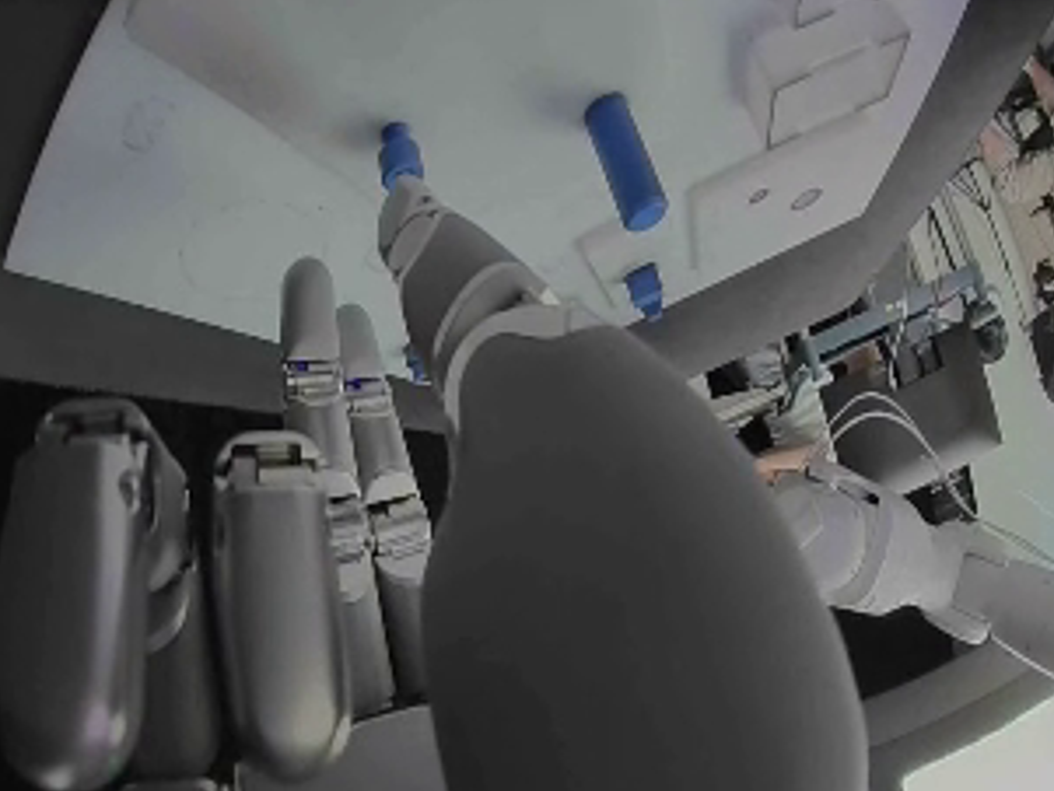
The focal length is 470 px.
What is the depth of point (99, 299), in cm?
17.0
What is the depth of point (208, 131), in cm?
12.6
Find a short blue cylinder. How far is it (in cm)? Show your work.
Position in the image: (625, 155)
Edges: (602, 100), (649, 224)
Size in the image = √((649 - 602)² + (224 - 100)²) = 133 px
True size ≈ 4.1 cm
Distance from the camera = focal length · true size / size in the image = 470 · 4.1 / 133 = 14.5 cm
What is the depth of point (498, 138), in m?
0.16
